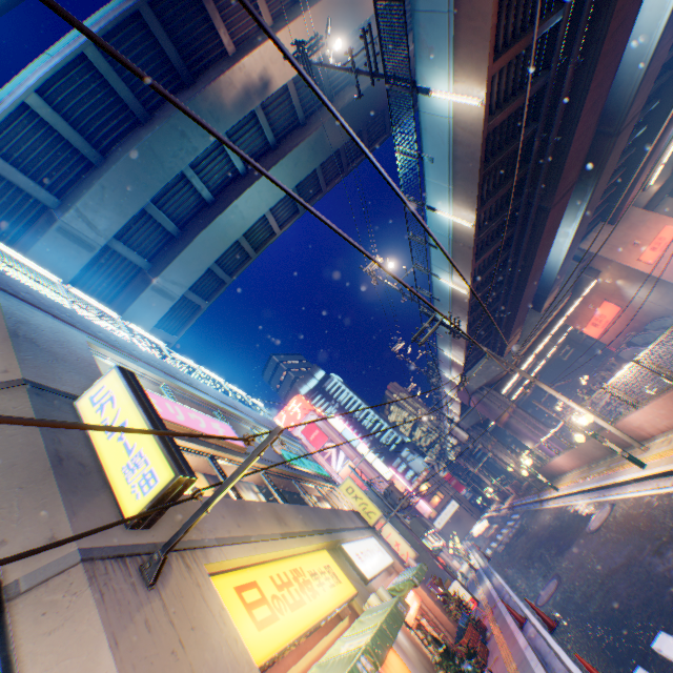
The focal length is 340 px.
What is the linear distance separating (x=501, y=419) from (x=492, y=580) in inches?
475

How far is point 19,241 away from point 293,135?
1675 cm

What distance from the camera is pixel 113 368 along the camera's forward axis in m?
5.68

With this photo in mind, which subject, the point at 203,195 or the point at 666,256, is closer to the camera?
the point at 203,195

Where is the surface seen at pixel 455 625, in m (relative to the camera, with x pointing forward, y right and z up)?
(13.62, 4.83, -11.68)

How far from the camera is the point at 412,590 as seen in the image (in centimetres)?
1377

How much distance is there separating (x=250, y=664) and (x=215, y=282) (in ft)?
79.4

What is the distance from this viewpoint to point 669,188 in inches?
1316

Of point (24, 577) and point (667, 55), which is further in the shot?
point (667, 55)

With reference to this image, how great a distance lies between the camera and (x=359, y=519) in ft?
50.6

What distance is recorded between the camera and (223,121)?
18.2m

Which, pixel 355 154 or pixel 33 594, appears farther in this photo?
pixel 355 154

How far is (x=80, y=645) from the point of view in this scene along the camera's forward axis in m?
2.97

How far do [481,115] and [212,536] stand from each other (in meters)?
13.0

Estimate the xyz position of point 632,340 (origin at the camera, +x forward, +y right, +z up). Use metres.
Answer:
(31.52, 27.72, -0.34)

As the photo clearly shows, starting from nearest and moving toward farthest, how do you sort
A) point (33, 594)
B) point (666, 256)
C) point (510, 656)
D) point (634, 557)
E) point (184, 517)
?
point (33, 594), point (184, 517), point (634, 557), point (510, 656), point (666, 256)

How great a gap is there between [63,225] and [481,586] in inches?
1170

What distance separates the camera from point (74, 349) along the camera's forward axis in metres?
7.08

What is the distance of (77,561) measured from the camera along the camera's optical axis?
3451 millimetres

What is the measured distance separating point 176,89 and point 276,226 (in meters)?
10.3

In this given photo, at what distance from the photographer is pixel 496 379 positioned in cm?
2942

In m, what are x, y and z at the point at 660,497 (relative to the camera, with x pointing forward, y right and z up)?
(9.27, 8.93, -4.44)

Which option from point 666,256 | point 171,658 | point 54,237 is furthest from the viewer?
point 666,256
